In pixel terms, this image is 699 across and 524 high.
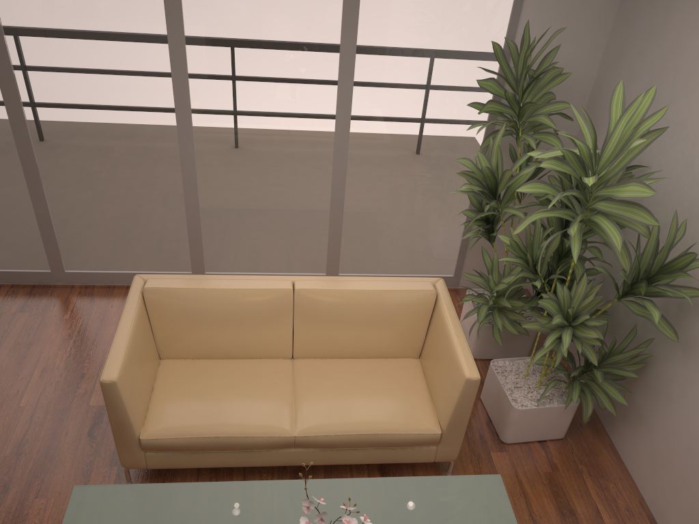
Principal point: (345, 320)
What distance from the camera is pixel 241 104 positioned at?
12.5 feet

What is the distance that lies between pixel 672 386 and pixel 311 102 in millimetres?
2686

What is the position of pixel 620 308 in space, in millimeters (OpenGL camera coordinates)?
(1654, 71, -3624)

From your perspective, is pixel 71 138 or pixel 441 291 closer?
pixel 441 291

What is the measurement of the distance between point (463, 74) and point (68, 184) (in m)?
2.70

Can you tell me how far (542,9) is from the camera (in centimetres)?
363

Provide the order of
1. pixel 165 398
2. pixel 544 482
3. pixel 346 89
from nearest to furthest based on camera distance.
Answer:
pixel 165 398, pixel 544 482, pixel 346 89

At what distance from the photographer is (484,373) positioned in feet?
13.5

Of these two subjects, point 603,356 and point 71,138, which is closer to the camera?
point 603,356

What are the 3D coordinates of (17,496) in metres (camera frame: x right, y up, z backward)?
(-1.69, -0.91, -3.11)

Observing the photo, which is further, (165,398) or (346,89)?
(346,89)

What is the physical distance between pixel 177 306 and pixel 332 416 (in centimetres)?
102

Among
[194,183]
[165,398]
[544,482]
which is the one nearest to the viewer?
[165,398]

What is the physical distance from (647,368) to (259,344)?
2170 mm

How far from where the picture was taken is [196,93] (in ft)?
12.3

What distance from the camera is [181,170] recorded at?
4.05m

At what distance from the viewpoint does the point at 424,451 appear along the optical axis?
10.5 ft

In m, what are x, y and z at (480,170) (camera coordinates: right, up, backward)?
(0.77, 0.84, -3.40)

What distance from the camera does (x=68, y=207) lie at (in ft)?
13.6

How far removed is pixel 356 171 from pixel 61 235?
214cm

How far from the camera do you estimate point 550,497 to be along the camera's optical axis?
3.34 meters

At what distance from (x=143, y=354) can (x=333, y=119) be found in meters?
1.95

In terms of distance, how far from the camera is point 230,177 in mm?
4123
